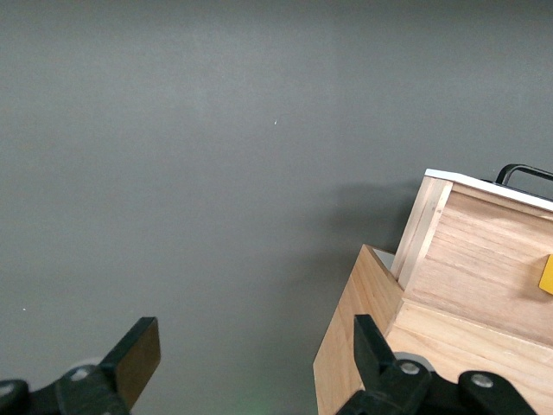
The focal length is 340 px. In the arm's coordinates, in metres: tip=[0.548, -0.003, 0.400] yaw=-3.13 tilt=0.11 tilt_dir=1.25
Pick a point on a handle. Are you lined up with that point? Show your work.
Handle: at (510, 169)
Where the gripper would land: (282, 200)
Error right in the image ≈ 0.278 m
Error up in the image ≈ 0.061 m
Image right, in the arm's axes = (cos(yaw), sin(yaw)) = (cos(-3.13), sin(-3.13)) = (-1.000, -0.012)
Image up, in the arm's axes = (-sin(yaw), cos(yaw)) = (0.012, -1.000)
Move = error right × image right + error up × image up = 0.278 × (-1.000, -0.012) + 0.061 × (0.012, -1.000) = (-0.277, -0.064) m
Target = tip + move = (0.548, -0.003) + (-0.277, -0.064) = (0.271, -0.067) m
Distance to move = √((-0.277)² + (-0.064)²) = 0.284 m
Lined up (within 0.02 m)? 0.284 ≥ 0.02, so no
